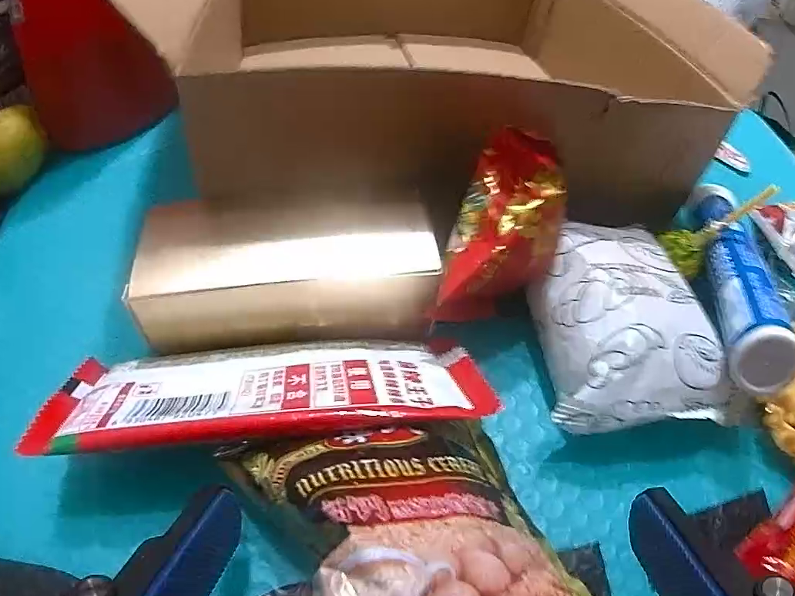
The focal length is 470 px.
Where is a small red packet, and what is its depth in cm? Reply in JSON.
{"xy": [502, 230], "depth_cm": 13.5}
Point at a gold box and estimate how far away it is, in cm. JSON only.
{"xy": [286, 276], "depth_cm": 13.4}
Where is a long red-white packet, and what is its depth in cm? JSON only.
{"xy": [256, 400], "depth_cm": 11.6}
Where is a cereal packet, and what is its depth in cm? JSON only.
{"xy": [433, 569], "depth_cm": 8.1}
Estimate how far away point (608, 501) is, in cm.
14.4
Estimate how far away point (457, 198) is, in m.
0.173
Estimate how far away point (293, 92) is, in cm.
11.9
